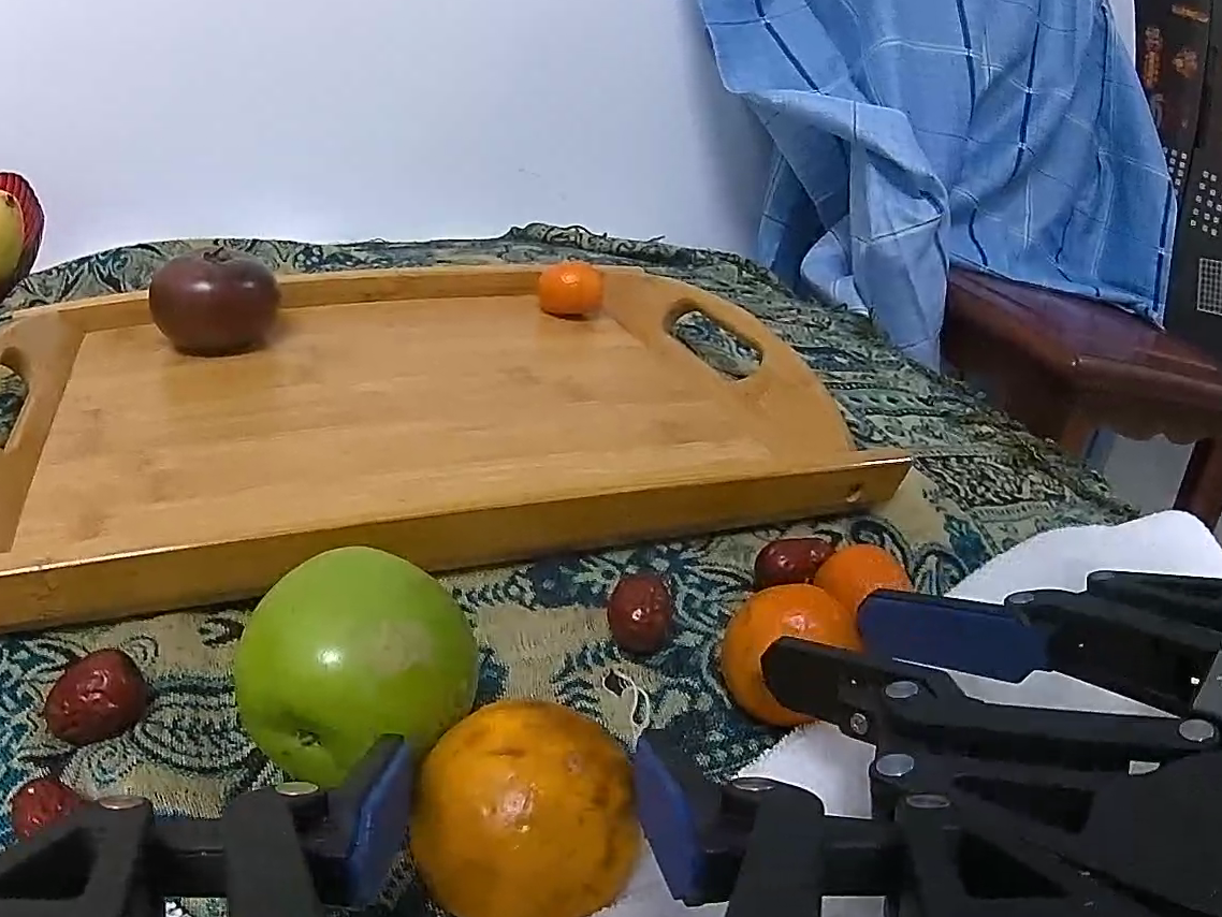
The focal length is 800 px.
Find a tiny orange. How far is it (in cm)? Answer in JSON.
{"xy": [570, 290], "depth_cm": 43.1}
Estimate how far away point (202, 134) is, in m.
0.641
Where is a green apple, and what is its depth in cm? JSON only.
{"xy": [355, 660], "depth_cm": 17.3}
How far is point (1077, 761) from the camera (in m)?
0.113
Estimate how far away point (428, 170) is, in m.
0.737
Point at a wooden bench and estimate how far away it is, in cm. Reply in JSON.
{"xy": [1102, 365], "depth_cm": 55.5}
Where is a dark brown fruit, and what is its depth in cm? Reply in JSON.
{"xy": [213, 303], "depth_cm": 34.7}
